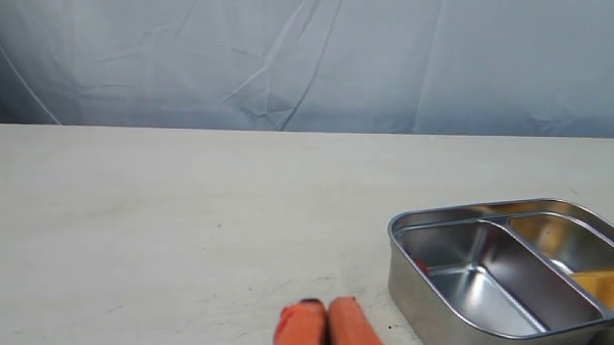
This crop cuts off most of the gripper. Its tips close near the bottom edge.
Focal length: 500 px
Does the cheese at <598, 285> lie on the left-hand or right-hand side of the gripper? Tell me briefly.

Looks like right.

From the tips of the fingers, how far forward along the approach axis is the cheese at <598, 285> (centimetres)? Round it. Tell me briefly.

About 26 cm along the axis.

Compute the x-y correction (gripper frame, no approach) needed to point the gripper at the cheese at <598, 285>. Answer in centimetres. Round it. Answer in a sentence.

It's 22 cm right and 13 cm down.

